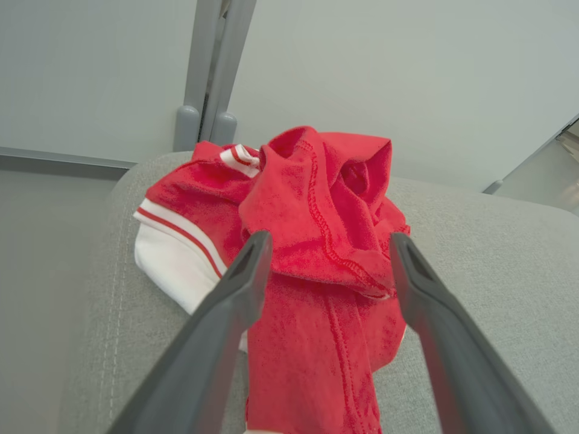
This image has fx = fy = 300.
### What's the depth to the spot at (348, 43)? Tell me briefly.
The camera is separated from the spot at (348, 43) by 20.8 inches.

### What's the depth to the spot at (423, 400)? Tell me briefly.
The camera is separated from the spot at (423, 400) by 9.1 inches.

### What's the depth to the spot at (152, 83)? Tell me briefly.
The camera is separated from the spot at (152, 83) by 20.8 inches.

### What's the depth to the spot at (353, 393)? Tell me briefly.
The camera is separated from the spot at (353, 393) by 6.6 inches.

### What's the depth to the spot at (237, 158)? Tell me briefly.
The camera is separated from the spot at (237, 158) by 8.7 inches.

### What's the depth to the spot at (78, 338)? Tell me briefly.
The camera is separated from the spot at (78, 338) by 9.7 inches.

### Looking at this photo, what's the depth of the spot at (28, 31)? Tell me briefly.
The depth of the spot at (28, 31) is 17.1 inches.

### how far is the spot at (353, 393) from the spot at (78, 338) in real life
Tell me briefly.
The Euclidean distance from the spot at (78, 338) to the spot at (353, 393) measures 8.6 inches.

